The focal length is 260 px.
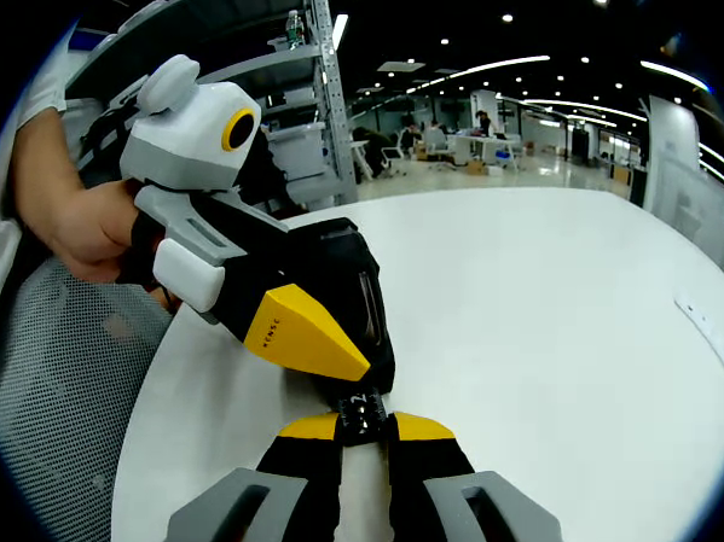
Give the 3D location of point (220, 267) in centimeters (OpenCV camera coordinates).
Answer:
(-5.3, -0.2, 8.7)

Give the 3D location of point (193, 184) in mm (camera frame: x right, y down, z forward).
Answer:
(-85, -45, 105)

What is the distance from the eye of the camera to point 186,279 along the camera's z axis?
82 millimetres

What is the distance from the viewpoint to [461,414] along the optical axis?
0.121m

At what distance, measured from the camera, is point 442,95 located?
4.834 meters

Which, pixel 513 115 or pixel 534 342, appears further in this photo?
pixel 513 115

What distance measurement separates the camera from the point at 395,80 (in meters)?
4.732

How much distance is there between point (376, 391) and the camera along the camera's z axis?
12.8cm

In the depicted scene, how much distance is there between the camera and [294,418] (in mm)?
135

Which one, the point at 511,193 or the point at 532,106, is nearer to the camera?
the point at 511,193

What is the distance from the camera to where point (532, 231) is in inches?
12.06

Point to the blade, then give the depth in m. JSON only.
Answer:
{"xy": [362, 411], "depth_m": 0.111}

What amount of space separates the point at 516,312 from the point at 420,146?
5.345m

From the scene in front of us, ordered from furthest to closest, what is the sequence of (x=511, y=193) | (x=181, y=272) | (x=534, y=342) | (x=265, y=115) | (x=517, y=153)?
(x=517, y=153)
(x=265, y=115)
(x=511, y=193)
(x=534, y=342)
(x=181, y=272)

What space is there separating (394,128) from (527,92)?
11.361ft

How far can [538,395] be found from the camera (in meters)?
0.116

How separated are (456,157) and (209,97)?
4.909m

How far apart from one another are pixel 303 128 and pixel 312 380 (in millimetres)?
1121
